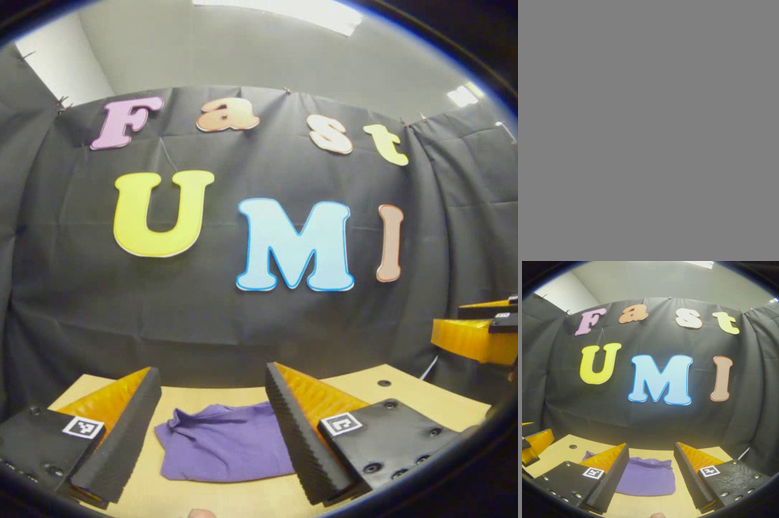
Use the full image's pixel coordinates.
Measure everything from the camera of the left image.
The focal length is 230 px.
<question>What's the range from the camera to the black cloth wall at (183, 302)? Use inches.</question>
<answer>27.0</answer>
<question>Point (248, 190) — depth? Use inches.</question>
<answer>31.4</answer>
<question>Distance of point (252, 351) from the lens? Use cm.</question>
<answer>70.4</answer>
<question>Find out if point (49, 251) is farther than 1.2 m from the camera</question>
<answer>No</answer>
